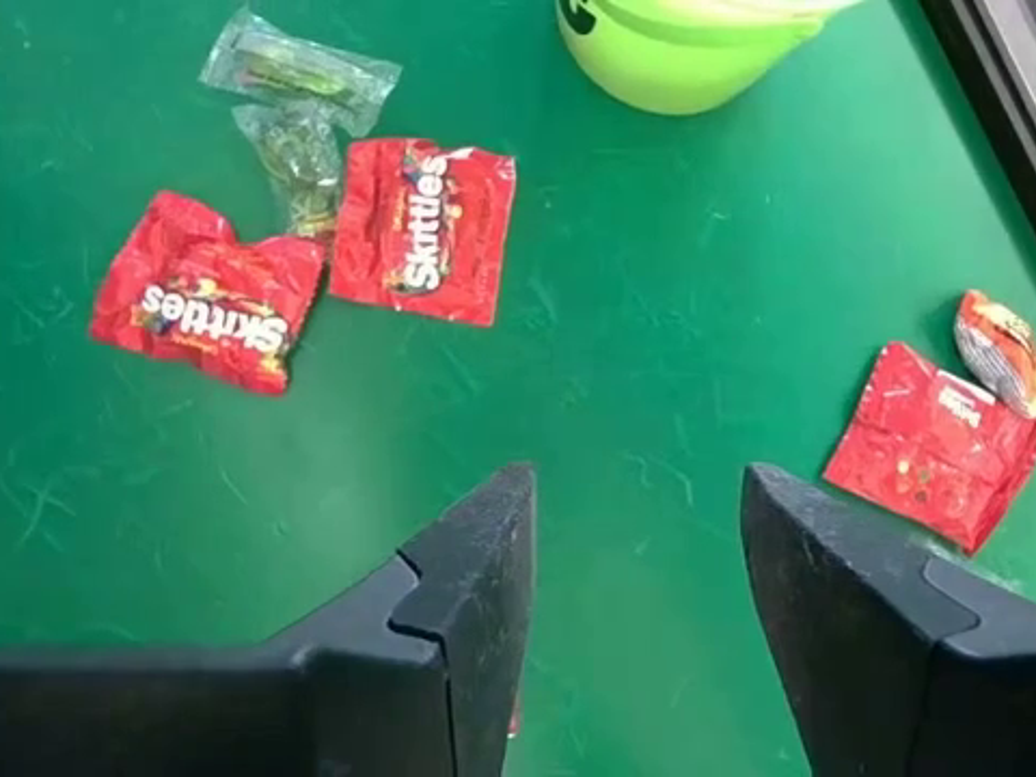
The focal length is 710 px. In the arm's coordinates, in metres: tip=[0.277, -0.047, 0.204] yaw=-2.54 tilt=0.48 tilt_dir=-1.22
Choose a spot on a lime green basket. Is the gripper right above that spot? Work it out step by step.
Lime green basket: at (672, 52)
Going straight down, the gripper lands at: (550, 473)
Error right in the picture ≈ 0.042 m
Error up in the picture ≈ 0.164 m
Picture right, in the arm's axes = (cos(yaw), sin(yaw)) = (cos(-2.54), sin(-2.54)) = (-0.824, -0.566)
Picture up, in the arm's axes = (-sin(yaw), cos(yaw)) = (0.566, -0.824)
Move = error right * picture right + error up * picture up = 0.042 * (-0.824, -0.566) + 0.164 * (0.566, -0.824) = (0.058, -0.159) m
Target = tip + move = (0.277, -0.047) + (0.058, -0.159) = (0.335, -0.206) m
Length of the move = sqrt(0.058^2 + (-0.159)^2) = 0.169 m
Lined up (within 0.02 m)? 0.169 >= 0.02, so no
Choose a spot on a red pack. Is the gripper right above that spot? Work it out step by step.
Red pack: at (201, 301)
Going straight down, the gripper lands at: (550, 473)
Error right in the picture ≈ -0.145 m
Error up in the picture ≈ 0.070 m
Picture right, in the arm's axes = (cos(yaw), sin(yaw)) = (cos(-2.54), sin(-2.54)) = (-0.824, -0.566)
Picture up, in the arm's axes = (-sin(yaw), cos(yaw)) = (0.566, -0.824)
Move = error right * picture right + error up * picture up = -0.145 * (-0.824, -0.566) + 0.070 * (0.566, -0.824) = (0.159, 0.024) m
Target = tip + move = (0.277, -0.047) + (0.159, 0.024) = (0.436, -0.023) m
Length of the move = sqrt(0.159^2 + 0.024^2) = 0.161 m
Lined up (within 0.02 m)? 0.161 >= 0.02, so no
